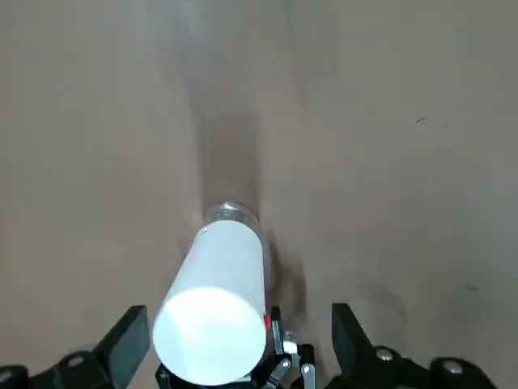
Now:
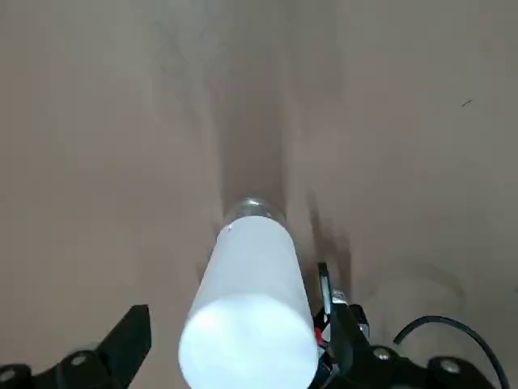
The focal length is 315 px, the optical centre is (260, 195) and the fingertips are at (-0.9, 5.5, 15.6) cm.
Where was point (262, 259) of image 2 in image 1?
[228, 260]
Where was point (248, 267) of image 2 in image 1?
[215, 266]
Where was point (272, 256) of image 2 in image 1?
[238, 257]
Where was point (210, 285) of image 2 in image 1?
[184, 277]
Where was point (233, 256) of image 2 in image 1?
[204, 256]
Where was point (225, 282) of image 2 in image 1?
[195, 277]
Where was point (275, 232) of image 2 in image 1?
[245, 236]
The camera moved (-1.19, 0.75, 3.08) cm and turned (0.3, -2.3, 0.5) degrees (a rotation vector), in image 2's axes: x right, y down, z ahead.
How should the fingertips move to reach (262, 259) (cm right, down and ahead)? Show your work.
Same point in image 1: (228, 260)
Lens distortion: small
Corrected for the turn = (228, 260) rotated by (-0.3, 2.3, -0.5) degrees = (241, 262)
Parallax in x = 241 - 262 = -21 px
Pixels from centre = 241 - 260 = -19 px
Depth = (focal length · move right - pixels from centre · move ahead) / parallax = (315 · (-1.19) - (-19) · 3.08) / (-21) = (-374.85 - (-58.52)) / (-21) = -316.33 / (-21) = 15.1 cm
Right of the camera = (x - centre x) · depth / focal length = (262 - 260) · 15.1 / 315 = 0.1 cm
Down from the camera = (y - centre y) · depth / focal length = (259 - 195) · 15.1 / 315 = 3.1 cm
Offset = (right, down, depth) - fingertips = (0.1, 3.1, 15.1) - (-0.9, 5.5, 15.6) = (1.0, -2.4, -0.5) cm
Between the fingers? no
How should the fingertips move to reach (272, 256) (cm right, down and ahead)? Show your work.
Same point in image 1: (238, 257)
Lens distortion: small
Corrected for the turn = (238, 257) rotated by (-0.3, 2.3, -0.5) degrees = (251, 259)
Parallax in x = 251 - 272 = -21 px
Pixels from centre = 251 - 260 = -9 px
Depth = (focal length · move right - pixels from centre · move ahead) / parallax = (315 · (-1.19) - (-9) · 3.08) / (-21) = (-374.85 - (-27.72)) / (-21) = -347.13 / (-21) = 16.5 cm
Right of the camera = (x - centre x) · depth / focal length = (272 - 260) · 16.5 / 315 = 0.6 cm
Down from the camera = (y - centre y) · depth / focal length = (256 - 195) · 16.5 / 315 = 3.2 cm
Offset = (right, down, depth) - fingertips = (0.6, 3.2, 16.5) - (-0.9, 5.5, 15.6) = (1.5, -2.3, 0.9) cm
Between the fingers? no
